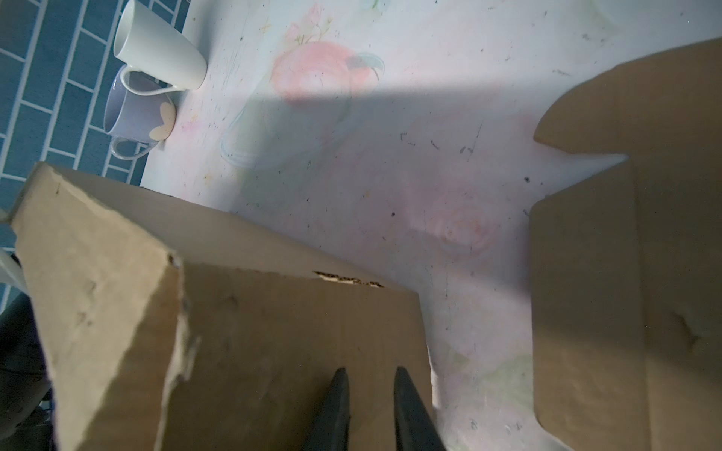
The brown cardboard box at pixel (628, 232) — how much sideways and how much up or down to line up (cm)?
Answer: The horizontal and vertical correction to target the brown cardboard box at pixel (628, 232) is 13.8 centimeters to the right and 2.9 centimeters up.
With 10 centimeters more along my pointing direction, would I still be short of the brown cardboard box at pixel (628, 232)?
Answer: No
